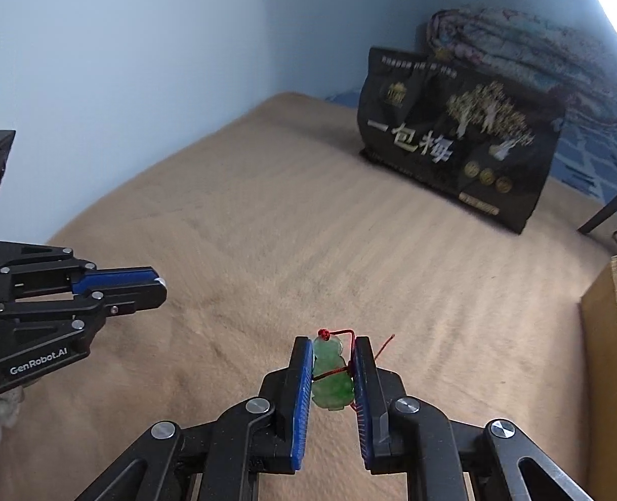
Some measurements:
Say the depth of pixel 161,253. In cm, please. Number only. 28.3
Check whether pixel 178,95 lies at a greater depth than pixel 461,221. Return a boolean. True
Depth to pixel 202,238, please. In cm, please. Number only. 29.4
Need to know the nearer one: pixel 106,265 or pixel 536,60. pixel 106,265
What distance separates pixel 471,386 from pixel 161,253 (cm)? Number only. 28.9
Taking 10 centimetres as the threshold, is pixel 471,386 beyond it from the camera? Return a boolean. True
